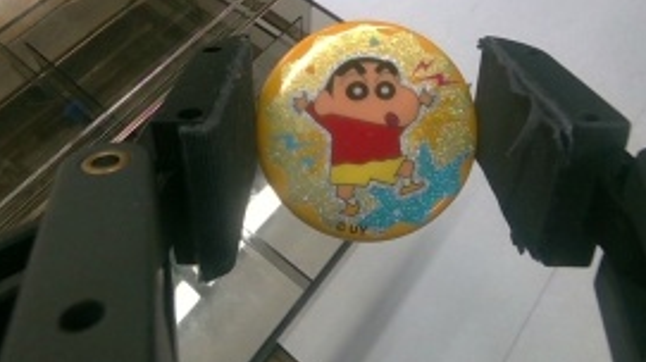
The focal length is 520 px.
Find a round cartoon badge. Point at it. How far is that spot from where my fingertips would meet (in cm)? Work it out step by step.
Where the fingertips would meet: at (354, 104), depth ≈ 10.8 cm
Round cartoon badge: at (363, 108), depth ≈ 9.2 cm
Ahead = object depth − fingertip depth = 9.2 − 10.8 = -1.6 cm
Right of the fingertips ≈ 0.1 cm
Down from the fingertips ≈ 0.1 cm
Total distance = √(ahead² + right² + down²) = √((-1.6)² + 0.1² + 0.1²) = 1.6 cm
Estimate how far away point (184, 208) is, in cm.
7.5
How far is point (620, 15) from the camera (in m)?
0.317
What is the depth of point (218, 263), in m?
0.078
